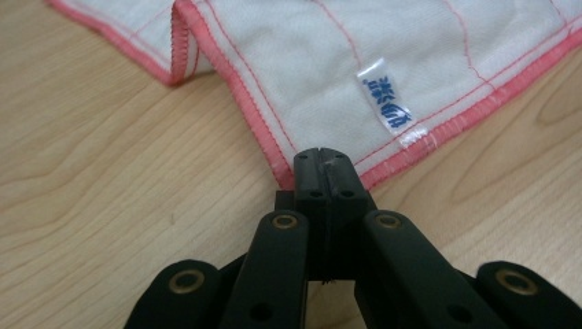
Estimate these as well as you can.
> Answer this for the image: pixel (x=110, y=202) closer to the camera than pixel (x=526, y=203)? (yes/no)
No.
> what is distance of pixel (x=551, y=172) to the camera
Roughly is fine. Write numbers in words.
Eleven centimetres.
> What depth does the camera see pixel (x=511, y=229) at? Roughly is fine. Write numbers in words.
Ten centimetres.
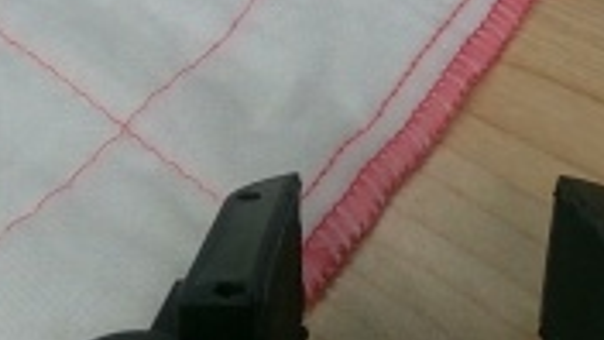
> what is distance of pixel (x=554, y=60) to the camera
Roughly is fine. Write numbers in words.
Fourteen centimetres.
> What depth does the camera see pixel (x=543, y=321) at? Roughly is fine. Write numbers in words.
Eleven centimetres.
